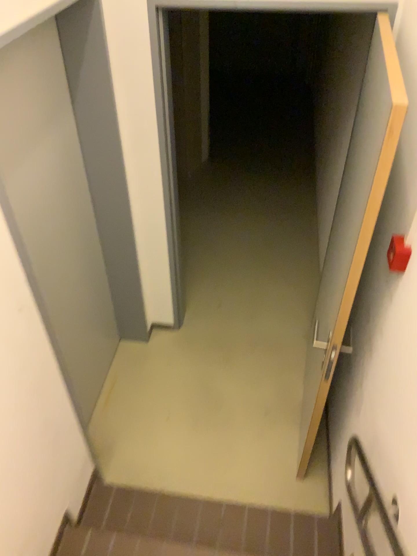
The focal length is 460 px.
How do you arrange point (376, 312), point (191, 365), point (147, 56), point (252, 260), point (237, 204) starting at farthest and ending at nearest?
point (237, 204) > point (252, 260) > point (191, 365) > point (147, 56) > point (376, 312)

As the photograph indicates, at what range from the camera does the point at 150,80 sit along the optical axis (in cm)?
211

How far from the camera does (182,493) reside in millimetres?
2393

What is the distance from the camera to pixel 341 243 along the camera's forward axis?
5.55 feet

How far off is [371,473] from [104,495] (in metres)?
1.37

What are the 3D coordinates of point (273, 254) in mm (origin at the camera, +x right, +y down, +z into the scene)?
(552, -150, 3885)

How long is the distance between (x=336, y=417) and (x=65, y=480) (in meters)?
1.28

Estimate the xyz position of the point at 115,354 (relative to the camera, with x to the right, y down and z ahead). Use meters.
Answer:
(-0.62, 0.55, 3.11)

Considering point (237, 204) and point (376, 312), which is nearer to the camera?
point (376, 312)

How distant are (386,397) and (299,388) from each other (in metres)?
1.39

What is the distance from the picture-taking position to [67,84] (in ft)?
6.74

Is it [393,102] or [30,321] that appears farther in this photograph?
[30,321]

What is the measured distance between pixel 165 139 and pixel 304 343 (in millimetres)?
1642

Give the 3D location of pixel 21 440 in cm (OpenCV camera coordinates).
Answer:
(-62, 56, 154)

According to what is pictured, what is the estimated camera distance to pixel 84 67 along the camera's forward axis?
2.01 metres

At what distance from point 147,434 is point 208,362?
2.06 ft

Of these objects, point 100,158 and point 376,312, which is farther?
point 100,158

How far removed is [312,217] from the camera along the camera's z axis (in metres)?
4.27

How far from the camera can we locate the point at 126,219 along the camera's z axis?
252 centimetres

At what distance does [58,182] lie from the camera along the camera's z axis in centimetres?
207

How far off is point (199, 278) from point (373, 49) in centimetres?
212

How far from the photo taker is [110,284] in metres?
2.86

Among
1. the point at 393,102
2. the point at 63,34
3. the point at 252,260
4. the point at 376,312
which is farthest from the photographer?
the point at 252,260
